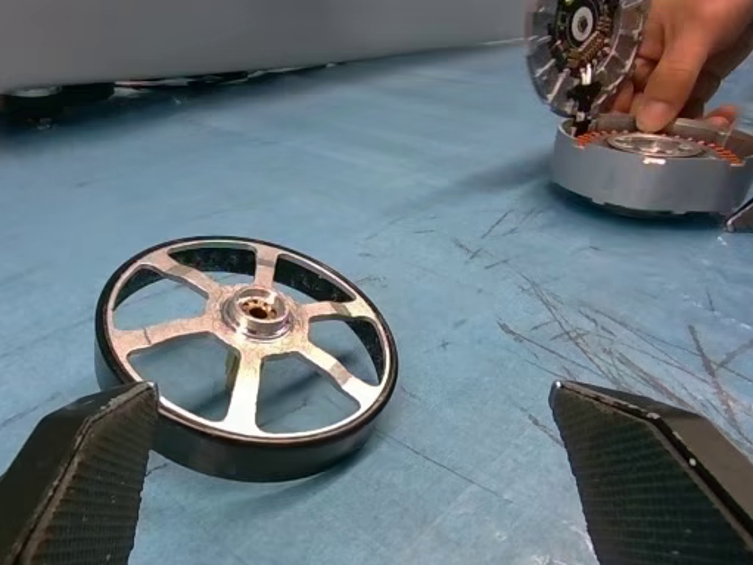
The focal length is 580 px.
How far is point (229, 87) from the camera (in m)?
0.573
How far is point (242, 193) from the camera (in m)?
0.327
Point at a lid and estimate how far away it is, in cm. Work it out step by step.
Location: (576, 37)
Opposite edges: (526, 58), (634, 58)
Apparent size = 634 − 526 = 108 px
Physical size ≈ 5.0 cm
Distance = focal length × physical size / apparent size = 580 × 5.0 / 108 = 26.9 cm
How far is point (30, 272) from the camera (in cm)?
24.6
